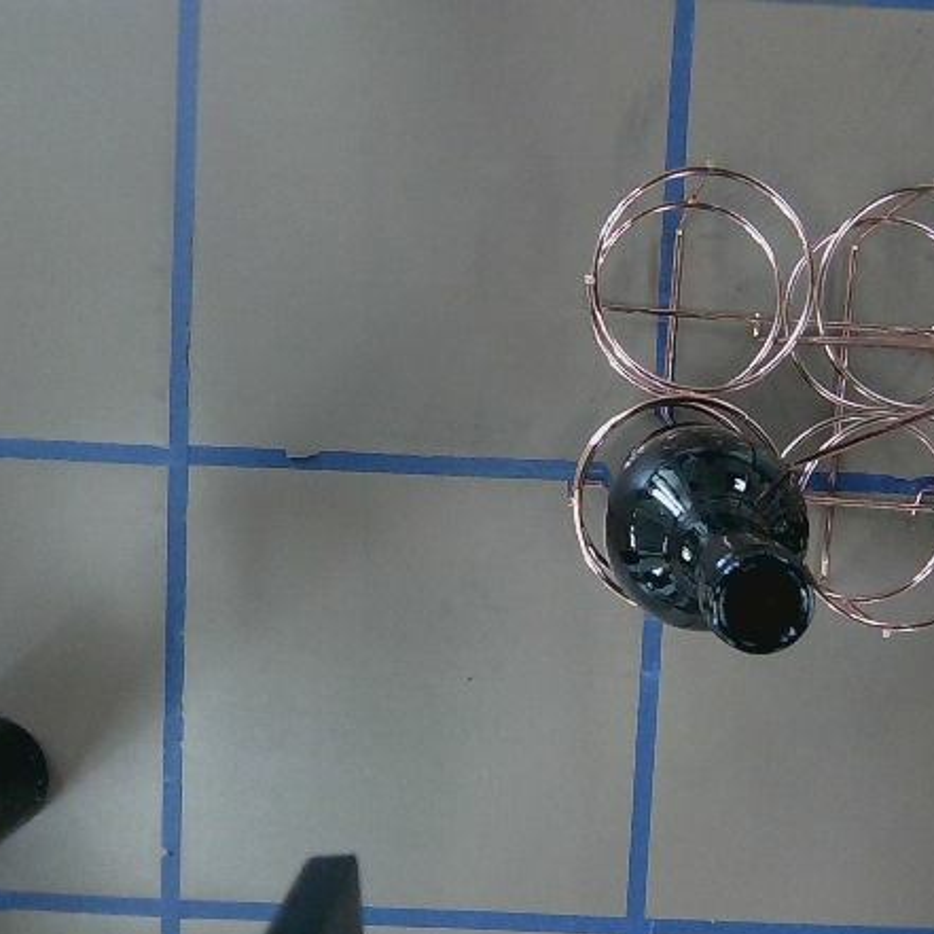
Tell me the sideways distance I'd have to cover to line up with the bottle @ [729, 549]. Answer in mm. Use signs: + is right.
+28
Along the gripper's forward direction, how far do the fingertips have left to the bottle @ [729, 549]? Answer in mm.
110
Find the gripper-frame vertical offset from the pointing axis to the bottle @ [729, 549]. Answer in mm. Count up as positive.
+35
